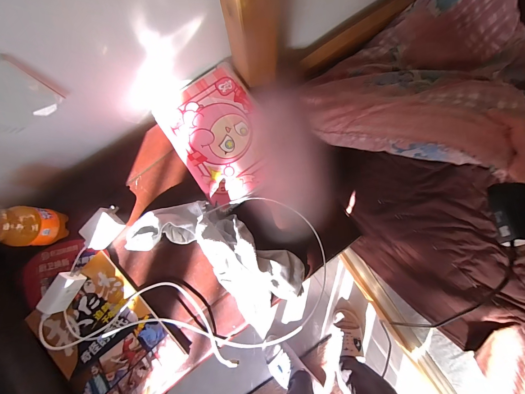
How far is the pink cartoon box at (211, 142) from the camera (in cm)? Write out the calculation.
Endpoints: (186, 86), (252, 190)
Physical span ~ 22.7 cm
Apparent span = sqrt((252 - 186)**2 + (190 - 86)**2) = 123 px
Focal length ~ 260 px
Distance = focal length * physical span / apparent span = 260 * 22.7 / 123 = 48.0 cm
